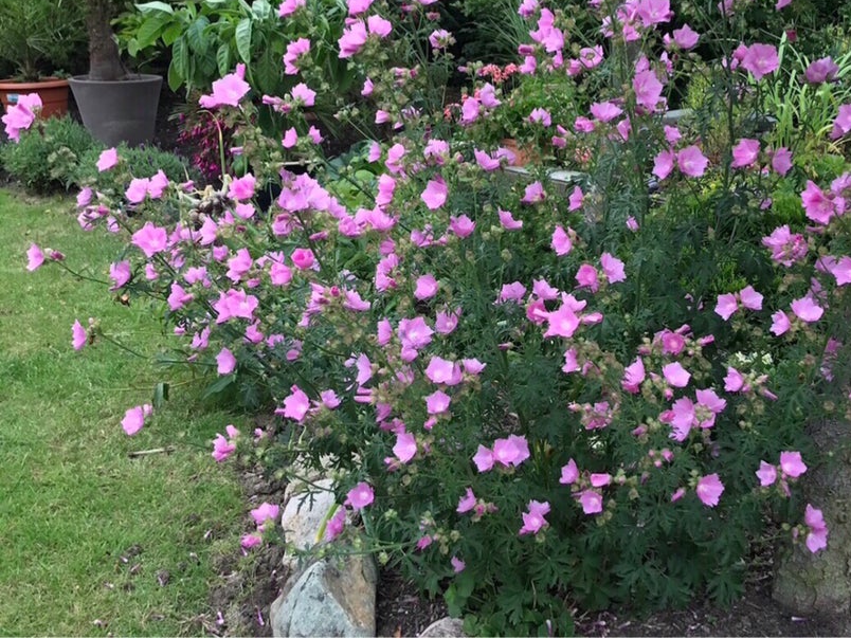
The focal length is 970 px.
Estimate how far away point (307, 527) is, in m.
2.652
